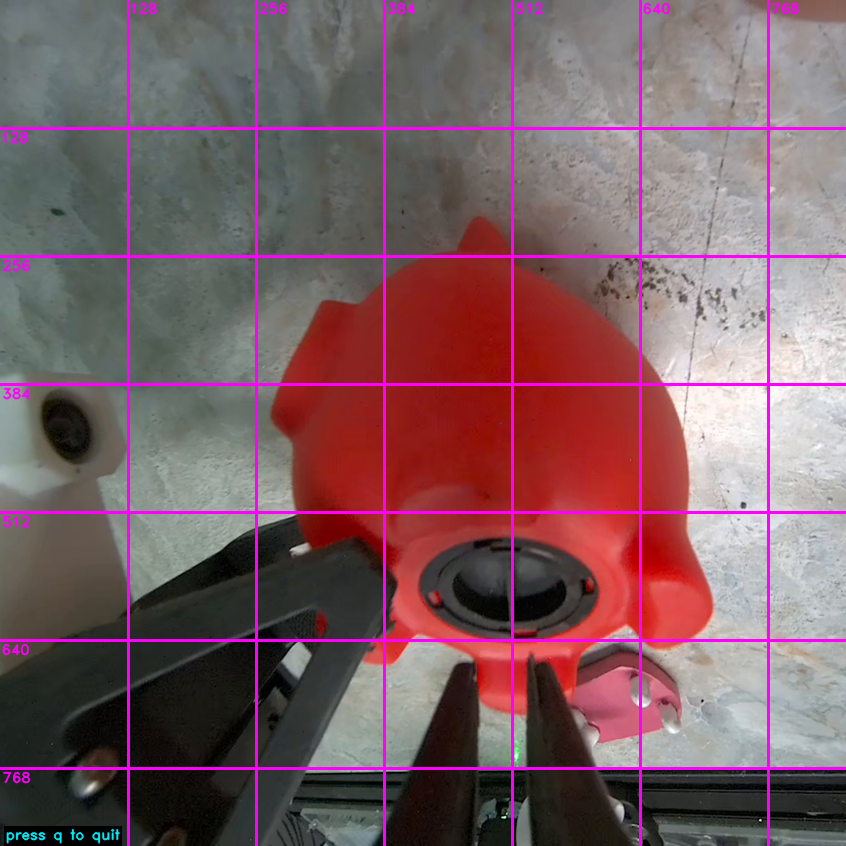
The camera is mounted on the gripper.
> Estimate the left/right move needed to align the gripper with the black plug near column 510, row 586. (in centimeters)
right 0.4
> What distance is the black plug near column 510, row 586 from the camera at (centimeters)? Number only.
12.1
